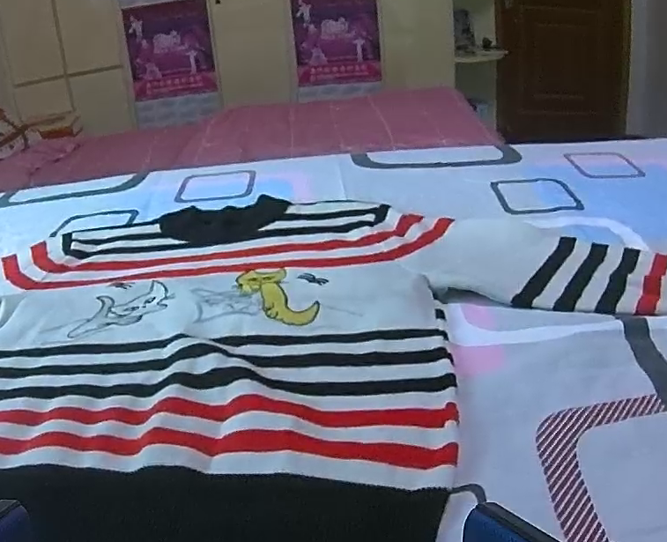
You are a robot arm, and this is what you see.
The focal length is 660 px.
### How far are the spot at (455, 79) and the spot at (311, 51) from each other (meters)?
0.702m

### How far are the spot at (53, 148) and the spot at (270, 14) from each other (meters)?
1.157m

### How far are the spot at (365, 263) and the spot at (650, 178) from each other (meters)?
0.495m

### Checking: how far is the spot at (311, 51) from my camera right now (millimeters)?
2921mm

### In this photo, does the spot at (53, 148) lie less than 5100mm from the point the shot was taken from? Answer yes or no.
yes

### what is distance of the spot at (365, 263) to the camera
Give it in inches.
25.6in

